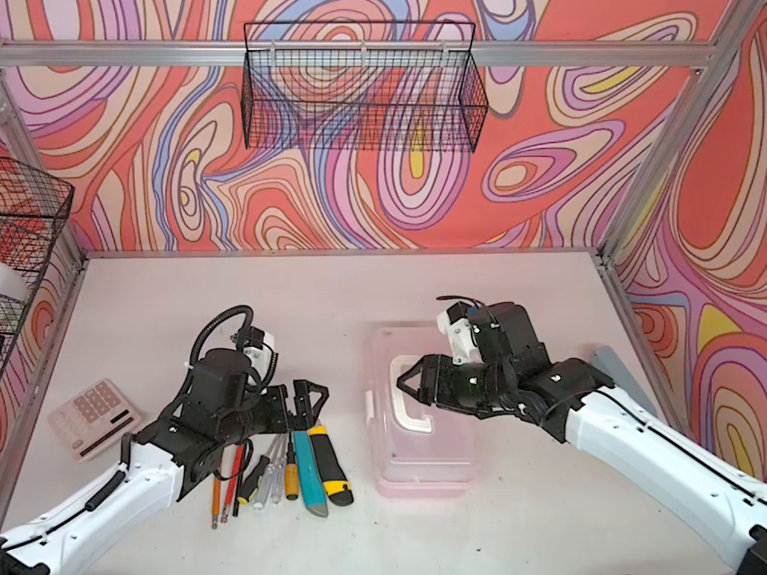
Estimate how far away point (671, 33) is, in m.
0.928
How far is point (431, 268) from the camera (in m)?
1.254
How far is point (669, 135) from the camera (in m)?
1.042
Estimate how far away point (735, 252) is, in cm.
89.6
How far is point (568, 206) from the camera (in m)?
1.202
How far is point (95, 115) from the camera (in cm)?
102.4
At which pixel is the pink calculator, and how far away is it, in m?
(95, 417), 0.952 m
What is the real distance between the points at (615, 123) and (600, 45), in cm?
17.1
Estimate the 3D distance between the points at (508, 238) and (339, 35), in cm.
60.1
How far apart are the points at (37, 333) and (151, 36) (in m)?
0.605
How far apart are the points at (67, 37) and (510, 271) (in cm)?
98.8
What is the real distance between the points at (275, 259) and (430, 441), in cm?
60.1
